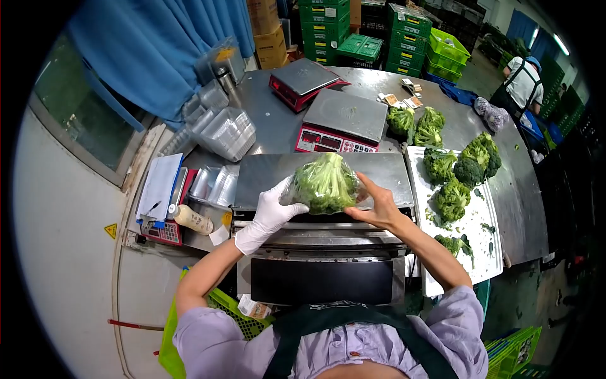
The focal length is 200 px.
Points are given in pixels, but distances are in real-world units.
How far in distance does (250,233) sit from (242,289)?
255 millimetres

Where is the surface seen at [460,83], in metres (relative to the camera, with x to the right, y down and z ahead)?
(2.092, -1.537, 1.733)

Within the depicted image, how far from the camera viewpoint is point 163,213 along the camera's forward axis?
569 millimetres

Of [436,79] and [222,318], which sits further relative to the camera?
[436,79]

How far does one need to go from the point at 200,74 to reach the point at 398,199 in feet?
3.852

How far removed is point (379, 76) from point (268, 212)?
1.029m

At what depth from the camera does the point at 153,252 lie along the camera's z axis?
0.726 meters

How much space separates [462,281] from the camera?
0.916ft

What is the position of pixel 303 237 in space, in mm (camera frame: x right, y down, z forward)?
(-15, 106, 469)

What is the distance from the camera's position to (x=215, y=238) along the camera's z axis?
620mm

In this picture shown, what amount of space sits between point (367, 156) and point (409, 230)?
0.847ft

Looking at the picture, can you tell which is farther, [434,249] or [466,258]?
[466,258]

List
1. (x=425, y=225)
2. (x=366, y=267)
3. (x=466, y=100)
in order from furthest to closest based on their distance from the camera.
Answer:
(x=466, y=100) → (x=425, y=225) → (x=366, y=267)

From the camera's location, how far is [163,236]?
23.84 inches

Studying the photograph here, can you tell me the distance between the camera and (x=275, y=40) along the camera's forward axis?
4.388 ft

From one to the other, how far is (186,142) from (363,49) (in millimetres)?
1728

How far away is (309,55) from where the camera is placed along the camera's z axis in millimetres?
1674

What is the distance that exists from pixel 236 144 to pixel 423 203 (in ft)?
2.309

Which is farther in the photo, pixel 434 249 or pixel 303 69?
pixel 303 69

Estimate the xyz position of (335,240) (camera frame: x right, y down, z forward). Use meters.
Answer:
(0.061, 0.110, 0.452)

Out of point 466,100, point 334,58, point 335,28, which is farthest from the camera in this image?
point 334,58

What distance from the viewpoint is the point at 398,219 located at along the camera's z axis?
34.8 centimetres

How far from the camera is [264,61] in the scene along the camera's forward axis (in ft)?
5.133
